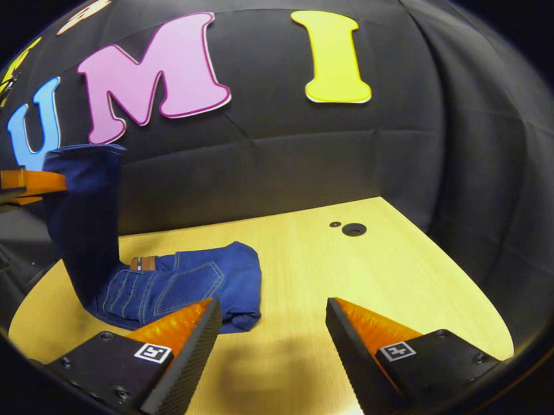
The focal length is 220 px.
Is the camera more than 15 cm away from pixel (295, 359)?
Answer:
Yes.
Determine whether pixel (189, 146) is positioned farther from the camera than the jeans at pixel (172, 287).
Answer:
Yes.
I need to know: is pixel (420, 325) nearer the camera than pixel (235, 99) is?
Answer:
Yes.
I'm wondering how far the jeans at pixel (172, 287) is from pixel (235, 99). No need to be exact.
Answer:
40 cm.
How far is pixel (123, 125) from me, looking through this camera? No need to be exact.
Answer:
33 cm.
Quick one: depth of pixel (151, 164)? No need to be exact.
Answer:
39 cm.
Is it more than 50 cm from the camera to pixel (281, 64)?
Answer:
No.
